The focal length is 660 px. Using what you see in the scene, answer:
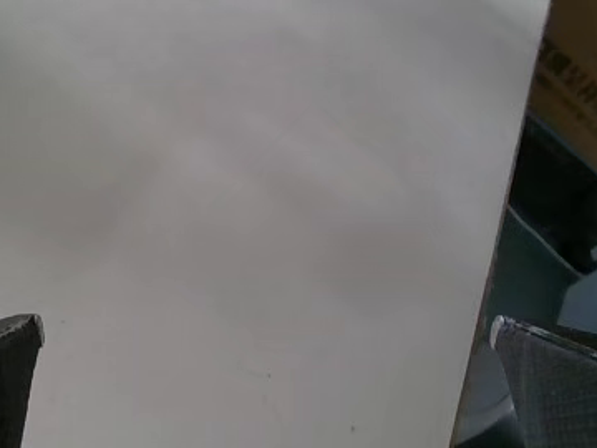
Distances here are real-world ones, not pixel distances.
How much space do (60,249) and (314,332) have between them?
0.264 feet

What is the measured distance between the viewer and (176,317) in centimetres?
17.8

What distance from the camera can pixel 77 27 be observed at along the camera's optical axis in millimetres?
224

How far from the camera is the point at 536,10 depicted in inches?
16.98

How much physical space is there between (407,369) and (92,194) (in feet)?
0.375

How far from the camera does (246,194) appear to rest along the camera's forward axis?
0.219m

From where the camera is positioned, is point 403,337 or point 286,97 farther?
point 286,97

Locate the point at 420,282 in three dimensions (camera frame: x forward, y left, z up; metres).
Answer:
(0.242, -0.043, -0.022)

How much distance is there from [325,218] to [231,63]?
7.2 cm

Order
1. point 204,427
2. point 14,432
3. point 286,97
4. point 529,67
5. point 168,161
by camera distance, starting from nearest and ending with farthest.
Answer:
point 14,432 → point 204,427 → point 168,161 → point 286,97 → point 529,67

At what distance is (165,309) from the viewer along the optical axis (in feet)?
0.584

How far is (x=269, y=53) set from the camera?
0.887ft

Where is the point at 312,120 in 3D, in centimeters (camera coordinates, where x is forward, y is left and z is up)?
(26.0, -0.5, 4.0)

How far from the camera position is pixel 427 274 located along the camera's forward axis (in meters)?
0.247

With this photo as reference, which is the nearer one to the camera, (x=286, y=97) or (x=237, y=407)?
(x=237, y=407)

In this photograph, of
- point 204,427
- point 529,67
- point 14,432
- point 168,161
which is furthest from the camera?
point 529,67

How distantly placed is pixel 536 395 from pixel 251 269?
11.9 centimetres

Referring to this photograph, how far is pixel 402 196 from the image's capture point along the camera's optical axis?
263mm

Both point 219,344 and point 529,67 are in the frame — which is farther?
point 529,67

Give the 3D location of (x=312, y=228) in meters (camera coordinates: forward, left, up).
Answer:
(0.227, -0.004, -0.002)

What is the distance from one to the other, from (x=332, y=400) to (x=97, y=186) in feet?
0.309

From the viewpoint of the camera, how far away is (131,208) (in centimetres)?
19.2
